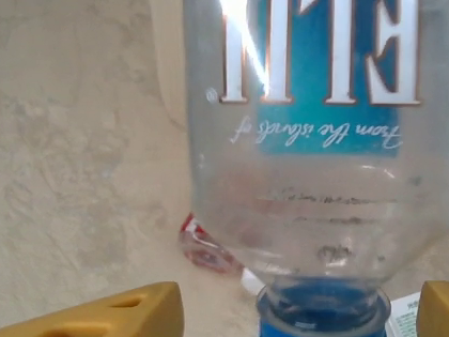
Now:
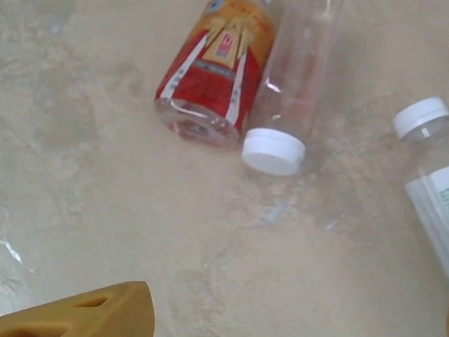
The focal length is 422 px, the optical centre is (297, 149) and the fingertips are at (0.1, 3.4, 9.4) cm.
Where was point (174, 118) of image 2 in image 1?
[192, 247]
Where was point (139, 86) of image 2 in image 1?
[163, 220]
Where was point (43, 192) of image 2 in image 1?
[76, 301]
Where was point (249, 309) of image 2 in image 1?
out of view
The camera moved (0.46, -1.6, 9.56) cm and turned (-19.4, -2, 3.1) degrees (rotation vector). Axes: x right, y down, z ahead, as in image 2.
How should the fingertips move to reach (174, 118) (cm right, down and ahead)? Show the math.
In image 1: (192, 247)
Lens distortion: small
Without the rotation = (192, 247) rotated by (19.4, 2, -3.1) degrees = (211, 107)
Shift in x = 211 - 174 = 37 px
Pixels from centre = 211 - 297 = -86 px
Depth = (focal length · move right - pixels from centre · move ahead) / shift = (422 · 0.46 - (-86) · 9.56) / 37 = (194.12 - (-822.16)) / 37 = 1016.28 / 37 = 27.5 cm
Right of the camera = (x - centre x) · depth / focal length = (174 - 297) · 27.5 / 422 = -8.0 cm
Down from the camera = (y - centre y) · depth / focal length = (118 - 149) · 27.5 / 422 = -2.0 cm
From the fingertips = (right, down, depth) - fingertips = (-8.0, -2.0, 27.5) - (0.1, 3.4, 9.4) = (-8.1, -5.4, 18.1) cm
Between the fingers? no
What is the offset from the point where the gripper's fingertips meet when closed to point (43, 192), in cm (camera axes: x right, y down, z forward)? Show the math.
In image 1: (76, 301)
Lens distortion: small
Without the rotation = (76, 301) rotated by (19.4, 2, -3.1) degrees = (112, 161)
Shift in x = 112 - 43 = 69 px
Pixels from centre = 112 - 297 = -185 px
Depth = (focal length · move right - pixels from centre · move ahead) / shift = (422 · 0.46 - (-185) · 9.56) / 69 = (194.12 - (-1768.6)) / 69 = 1962.72 / 69 = 28.4 cm
Right of the camera ≈ -17.3 cm
Down from the camera ≈ 2.9 cm
From the fingertips = (right, down, depth) - fingertips = (-17.3, 2.9, 28.4) - (0.1, 3.4, 9.4) = (-17.4, -0.5, 19.0) cm
Between the fingers? no
